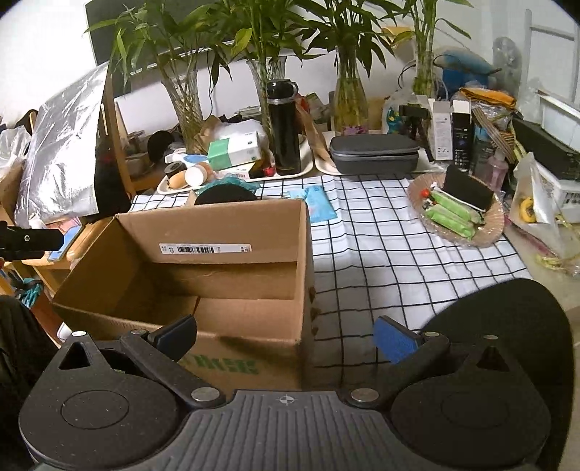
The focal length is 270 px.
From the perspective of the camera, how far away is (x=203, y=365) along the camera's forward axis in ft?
0.64

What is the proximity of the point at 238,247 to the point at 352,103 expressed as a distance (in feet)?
1.95

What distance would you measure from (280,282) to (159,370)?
1.002 feet

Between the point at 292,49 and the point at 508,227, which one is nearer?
the point at 508,227

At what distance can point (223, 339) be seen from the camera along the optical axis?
170mm

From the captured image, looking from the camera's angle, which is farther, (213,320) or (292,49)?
(292,49)

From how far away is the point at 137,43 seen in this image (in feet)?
1.57

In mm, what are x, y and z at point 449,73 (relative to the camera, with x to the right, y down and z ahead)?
(687, -759, 815)

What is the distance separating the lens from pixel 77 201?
0.66 m

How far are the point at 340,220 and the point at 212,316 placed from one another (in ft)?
0.96

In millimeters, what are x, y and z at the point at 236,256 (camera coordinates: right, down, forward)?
(-64, 5, 340)

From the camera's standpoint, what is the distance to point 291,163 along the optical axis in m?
0.65

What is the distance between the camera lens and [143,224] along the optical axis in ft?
1.07

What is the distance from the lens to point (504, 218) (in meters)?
0.44

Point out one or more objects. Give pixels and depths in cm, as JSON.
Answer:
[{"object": "plate", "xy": [497, 226], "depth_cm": 42.8}, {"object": "light blue packet", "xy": [319, 205], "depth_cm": 54.1}, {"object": "white barcode label", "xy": [205, 248], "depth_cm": 33.8}, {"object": "black flask", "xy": [282, 127], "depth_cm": 58.7}, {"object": "black sponge", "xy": [466, 187], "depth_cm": 47.9}, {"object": "tray", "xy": [308, 165], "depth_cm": 67.6}]

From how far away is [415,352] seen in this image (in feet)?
0.24

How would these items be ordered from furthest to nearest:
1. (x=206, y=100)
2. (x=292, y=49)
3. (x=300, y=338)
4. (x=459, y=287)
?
(x=206, y=100), (x=292, y=49), (x=459, y=287), (x=300, y=338)

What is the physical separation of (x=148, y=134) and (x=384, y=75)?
123.8cm
